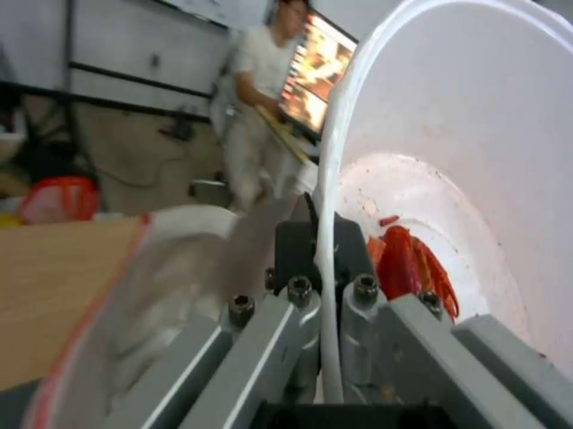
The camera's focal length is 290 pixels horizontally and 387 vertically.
estimated 3D distance, the spot at [449, 115] to the spot at [541, 126]: 56 millimeters.
farthest of the spot at [184, 100] and the spot at [253, 95]: The spot at [184, 100].
measured depth of the spot at [521, 277]: 211 millimeters.
distance from camera to the spot at [541, 126]: 188 millimeters.
3D dist the spot at [554, 279] to the spot at [521, 277]: 18 millimeters.
the spot at [185, 165] depth (from camera): 2613 millimeters.
depth to the spot at [449, 115]: 199 millimeters.
the spot at [554, 279] depth value: 199 millimeters.
